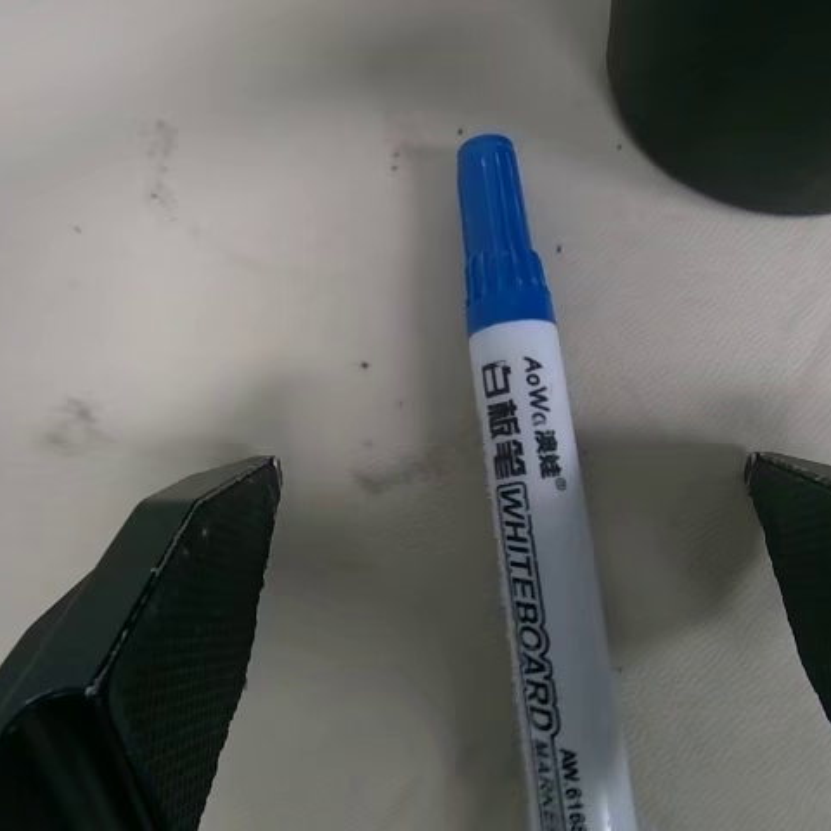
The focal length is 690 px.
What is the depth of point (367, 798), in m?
0.10
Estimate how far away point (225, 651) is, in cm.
7.9
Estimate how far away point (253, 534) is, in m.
0.09
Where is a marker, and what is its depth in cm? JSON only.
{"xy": [572, 748], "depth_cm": 9.0}
